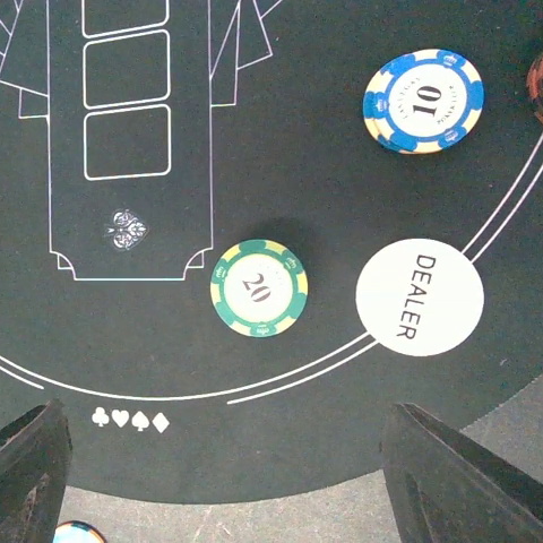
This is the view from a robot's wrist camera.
forward reach from the jaw tips to the DEALER disc: 8.4 cm
the DEALER disc horizontal side vs hand: right
